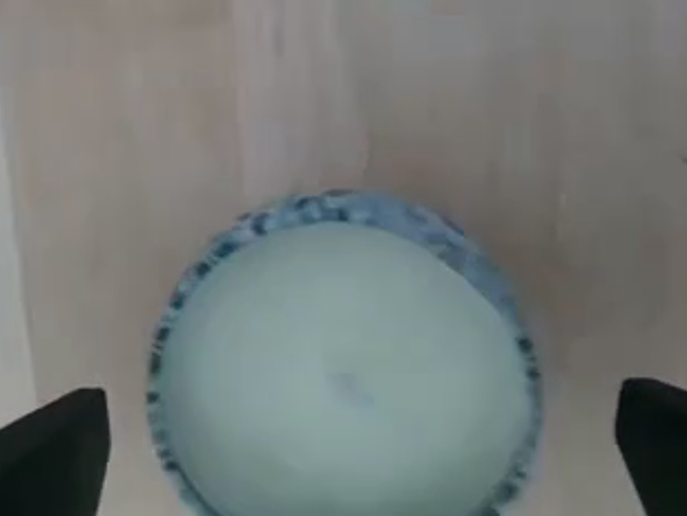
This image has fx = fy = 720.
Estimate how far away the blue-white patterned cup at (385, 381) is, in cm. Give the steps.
True size: about 5.7 cm
Edges: (151, 415), (533, 361)
Apparent size = sqrt((533 - 151)^2 + (415 - 361)^2) = 386 px
Distance from the camera = focal length * true size / apparent size = 720 * 5.7 / 386 = 10.6 cm
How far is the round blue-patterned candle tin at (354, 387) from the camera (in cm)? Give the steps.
True size: about 5.7 cm
Edges: (150, 387), (538, 387)
Apparent size = 538 - 150 = 388 px
Distance from the camera = focal length * true size / apparent size = 720 * 5.7 / 388 = 10.6 cm
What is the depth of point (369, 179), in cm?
13.5
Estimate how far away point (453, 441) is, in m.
0.110
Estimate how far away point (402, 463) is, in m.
0.112
